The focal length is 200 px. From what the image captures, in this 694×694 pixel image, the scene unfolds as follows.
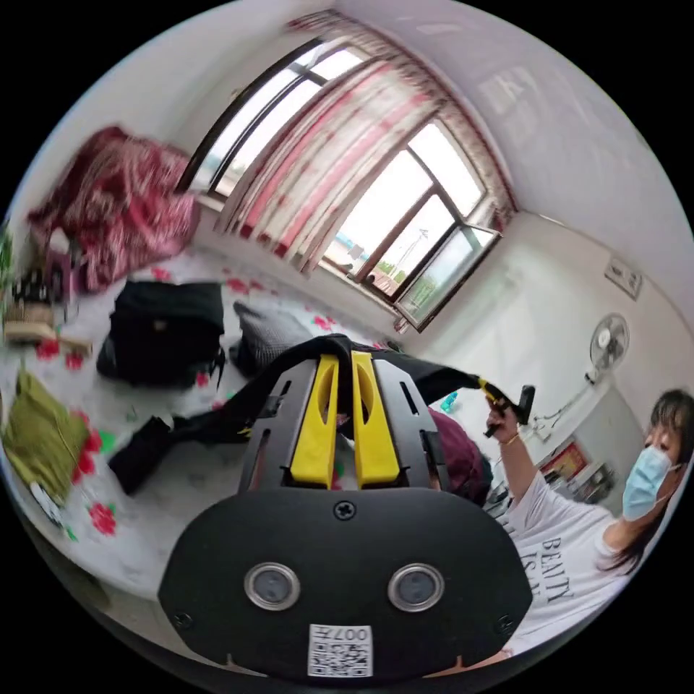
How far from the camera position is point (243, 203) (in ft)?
3.992

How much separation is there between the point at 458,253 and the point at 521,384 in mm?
1695

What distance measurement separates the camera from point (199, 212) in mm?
1138

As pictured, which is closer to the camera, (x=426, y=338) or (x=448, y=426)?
(x=448, y=426)

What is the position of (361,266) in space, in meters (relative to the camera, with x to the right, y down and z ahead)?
(0.145, -1.005, 2.231)

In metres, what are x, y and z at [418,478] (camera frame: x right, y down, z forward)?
(0.024, 0.043, 0.059)

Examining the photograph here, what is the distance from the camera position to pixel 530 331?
155.3cm

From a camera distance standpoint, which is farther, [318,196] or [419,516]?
[318,196]

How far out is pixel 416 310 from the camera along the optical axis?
7.859 ft

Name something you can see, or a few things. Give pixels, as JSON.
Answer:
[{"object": "limp black hoodie", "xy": [217, 423]}, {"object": "floral sheet", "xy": [181, 477]}]

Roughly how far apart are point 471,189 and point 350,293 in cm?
208.5

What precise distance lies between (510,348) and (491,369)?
0.290m

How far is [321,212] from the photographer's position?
1.461 m

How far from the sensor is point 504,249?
186.3cm

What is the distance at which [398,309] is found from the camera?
2.471 meters

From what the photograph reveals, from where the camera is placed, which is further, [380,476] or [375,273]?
[375,273]

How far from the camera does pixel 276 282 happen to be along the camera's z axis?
5.577 feet

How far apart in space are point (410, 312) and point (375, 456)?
2.525 metres
